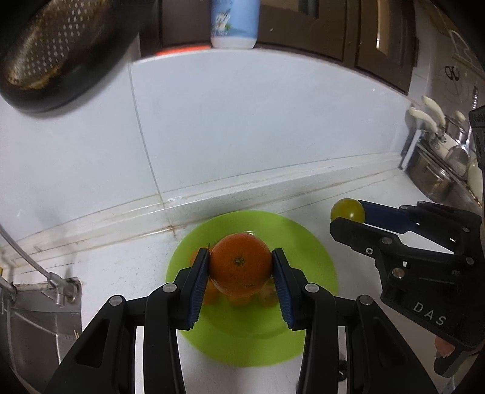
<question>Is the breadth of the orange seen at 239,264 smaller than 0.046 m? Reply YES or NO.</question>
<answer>YES.</answer>
